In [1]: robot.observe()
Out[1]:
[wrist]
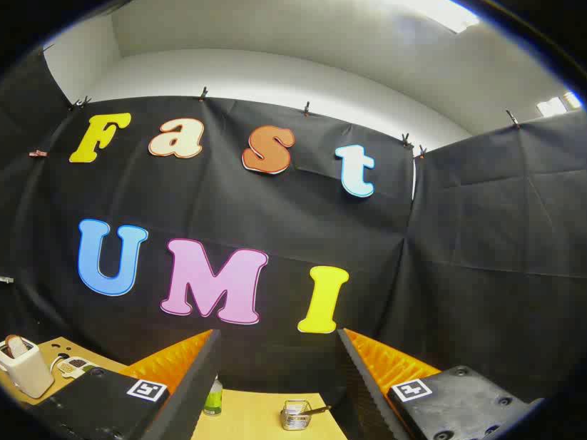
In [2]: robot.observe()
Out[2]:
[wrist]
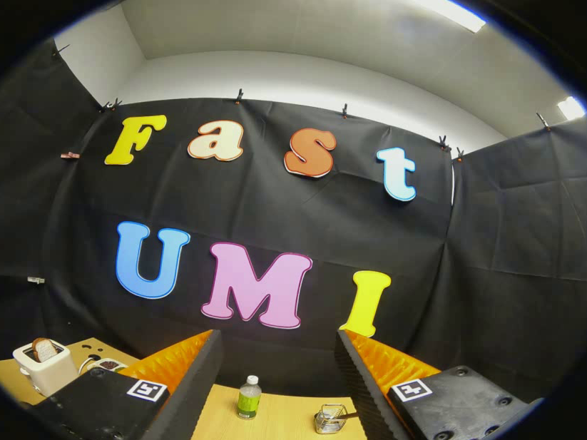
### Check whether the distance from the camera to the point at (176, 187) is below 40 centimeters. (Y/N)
N

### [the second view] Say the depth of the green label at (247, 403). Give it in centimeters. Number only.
41.8

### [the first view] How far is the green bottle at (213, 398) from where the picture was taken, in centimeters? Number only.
40.6

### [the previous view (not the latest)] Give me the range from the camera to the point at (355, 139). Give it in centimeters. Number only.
87.9

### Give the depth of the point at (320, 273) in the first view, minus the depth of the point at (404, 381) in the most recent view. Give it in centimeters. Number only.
67.1

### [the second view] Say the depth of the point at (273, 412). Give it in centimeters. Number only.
47.3

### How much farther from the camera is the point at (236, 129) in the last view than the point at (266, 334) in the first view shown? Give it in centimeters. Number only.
11.3

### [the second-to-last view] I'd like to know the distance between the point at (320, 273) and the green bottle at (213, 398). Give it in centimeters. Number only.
55.1

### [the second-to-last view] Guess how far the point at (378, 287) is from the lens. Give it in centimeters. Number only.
76.7

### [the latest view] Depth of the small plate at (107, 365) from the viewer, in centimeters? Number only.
46.6

